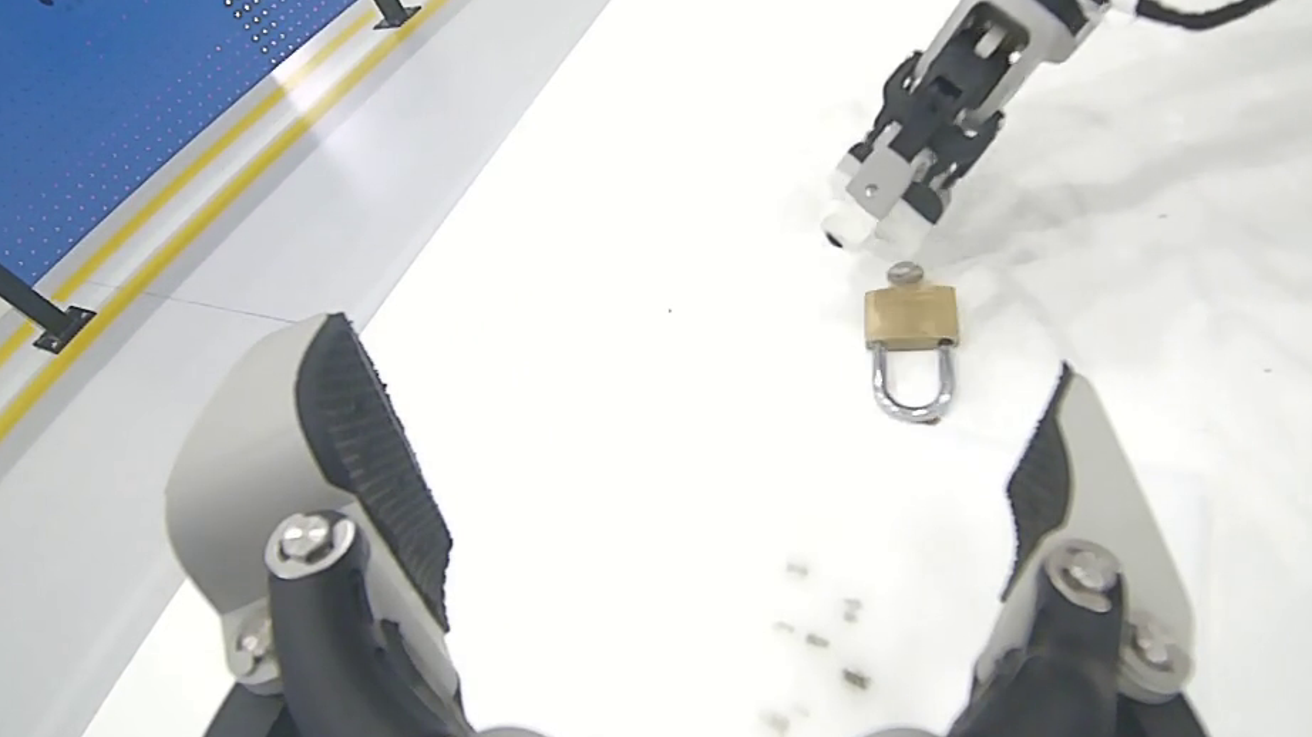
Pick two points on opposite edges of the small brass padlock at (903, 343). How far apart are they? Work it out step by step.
Real size ≈ 4.3 cm
Opposite edges: (865, 343), (955, 343)
Apparent size = 955 − 865 = 90 px
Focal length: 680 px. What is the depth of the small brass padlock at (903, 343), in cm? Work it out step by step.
Depth = focal length × real size / apparent size = 680 × 4.3 / 90 = 32.5 cm
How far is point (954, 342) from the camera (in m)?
0.323
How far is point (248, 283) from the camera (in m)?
1.627
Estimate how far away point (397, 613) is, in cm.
8.0
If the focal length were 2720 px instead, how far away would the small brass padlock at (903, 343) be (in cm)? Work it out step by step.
Depth = focal length × real size / apparent size = 2720 × 4.3 / 90 = 130.0 cm
